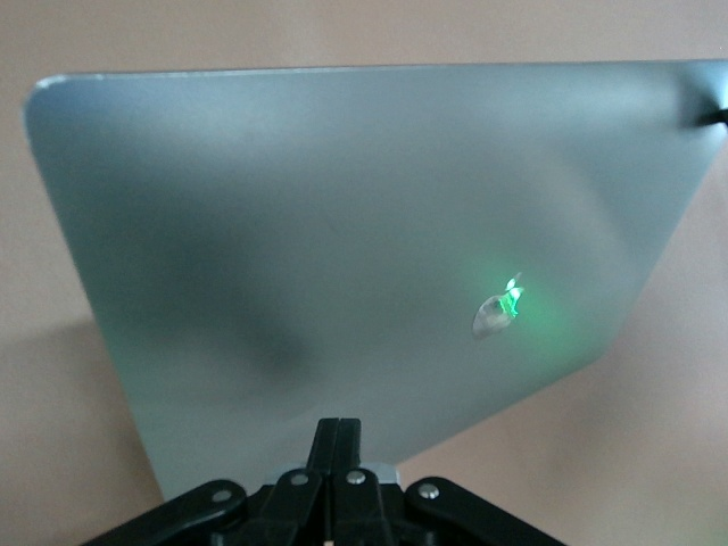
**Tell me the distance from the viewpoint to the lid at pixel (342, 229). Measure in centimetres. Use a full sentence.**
The distance between the lens and the lid at pixel (342, 229) is 14.7 centimetres.

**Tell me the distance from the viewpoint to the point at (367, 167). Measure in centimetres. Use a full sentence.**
The distance between the lens and the point at (367, 167) is 13.9 centimetres.

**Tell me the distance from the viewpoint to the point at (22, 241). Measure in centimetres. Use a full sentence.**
The distance between the lens and the point at (22, 241) is 19.4 centimetres.

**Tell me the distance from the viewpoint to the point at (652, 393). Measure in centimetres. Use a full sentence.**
The distance between the lens and the point at (652, 393) is 39.4 centimetres.

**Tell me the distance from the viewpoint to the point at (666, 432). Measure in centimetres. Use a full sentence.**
The distance between the lens and the point at (666, 432) is 39.6 centimetres.

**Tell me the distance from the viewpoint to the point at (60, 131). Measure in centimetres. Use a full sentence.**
The distance between the lens and the point at (60, 131) is 9.3 centimetres.

